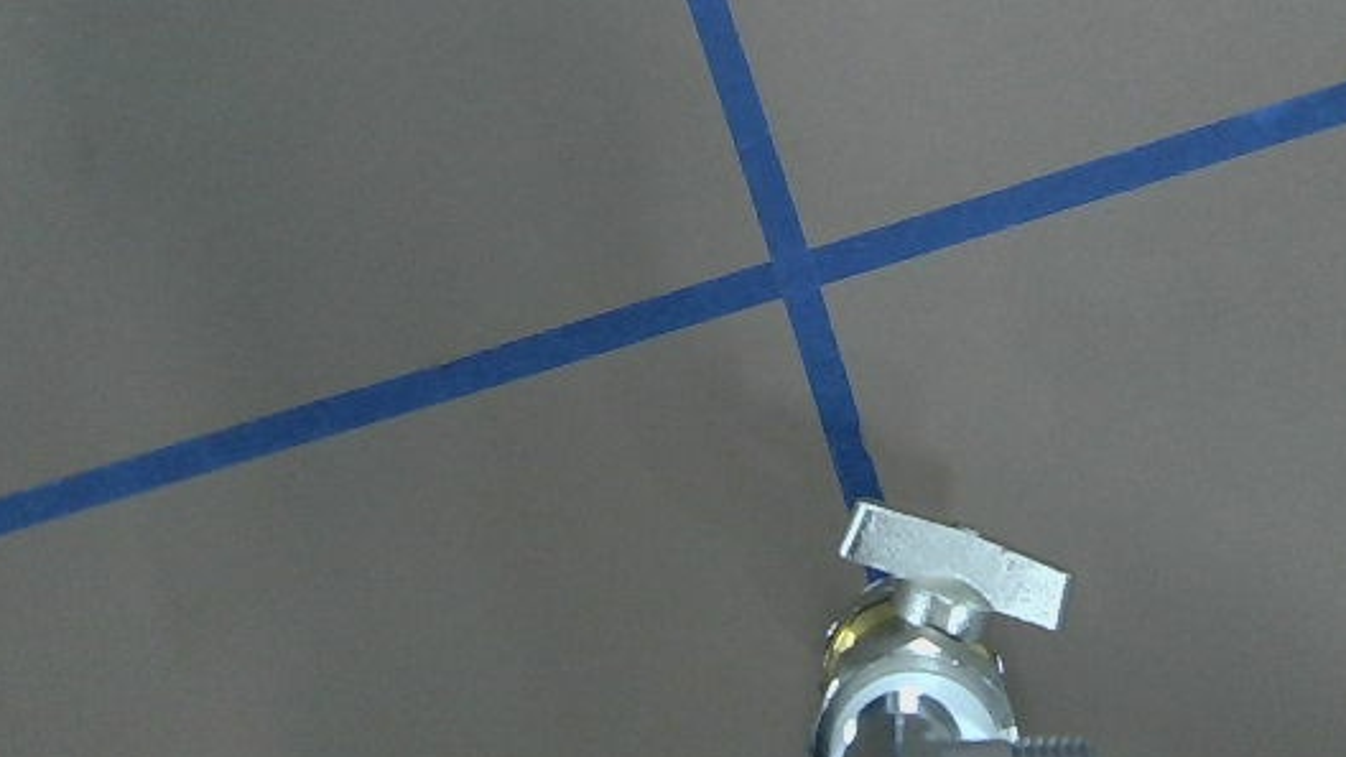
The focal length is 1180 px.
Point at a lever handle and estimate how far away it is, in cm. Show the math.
Pixel: (957, 567)
Edge pixels: (850, 525), (1065, 599)
Span in pixels = √((1065 - 850)² + (599 - 525)²) = 227 px
Real span ≈ 4.8 cm
Depth = focal length × real span / span in pixels = 1180 × 4.8 / 227 = 25.0 cm
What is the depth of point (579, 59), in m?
0.315
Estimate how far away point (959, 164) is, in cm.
30.6
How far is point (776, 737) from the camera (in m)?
0.305
